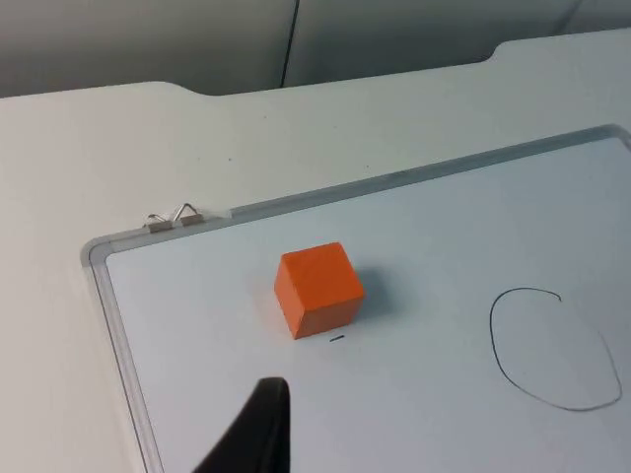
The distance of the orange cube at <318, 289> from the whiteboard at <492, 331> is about 7 inches.
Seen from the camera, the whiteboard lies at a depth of 20 inches.
